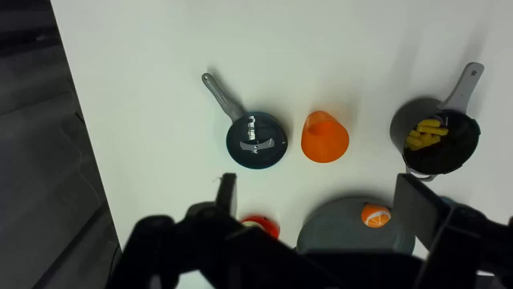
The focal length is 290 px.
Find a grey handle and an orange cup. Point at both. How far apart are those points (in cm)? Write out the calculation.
Grey handle: pixel (230, 106), depth: about 52.8 cm
Orange cup: pixel (325, 137), depth: about 55.4 cm
Difference across the image: about 18.4 cm
Depth difference = 55.4 - 52.8 = 2.6 cm
Straight-line distance = sqrt(difference across the image^2 + depth difference^2) = sqrt(18.4^2 + 2.6^2) = 18.6 cm
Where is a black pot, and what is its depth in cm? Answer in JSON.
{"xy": [437, 159], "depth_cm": 51.8}
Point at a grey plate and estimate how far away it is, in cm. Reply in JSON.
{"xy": [334, 230], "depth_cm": 67.1}
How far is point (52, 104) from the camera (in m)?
1.168
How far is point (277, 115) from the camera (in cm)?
55.7
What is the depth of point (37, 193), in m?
1.206
